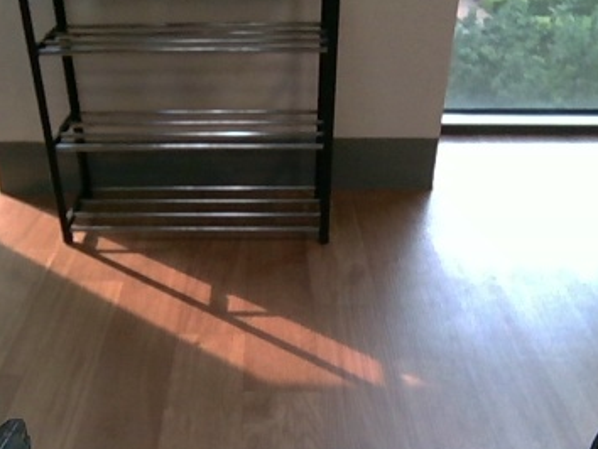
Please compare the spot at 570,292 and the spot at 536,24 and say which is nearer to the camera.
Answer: the spot at 570,292
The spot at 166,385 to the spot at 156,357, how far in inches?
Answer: about 2.4 in
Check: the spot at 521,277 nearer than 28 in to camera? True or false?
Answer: false
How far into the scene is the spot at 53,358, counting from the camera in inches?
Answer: about 34.9 in
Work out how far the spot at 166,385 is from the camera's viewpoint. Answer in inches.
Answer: about 33.5 in
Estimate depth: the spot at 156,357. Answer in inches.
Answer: about 35.4 in
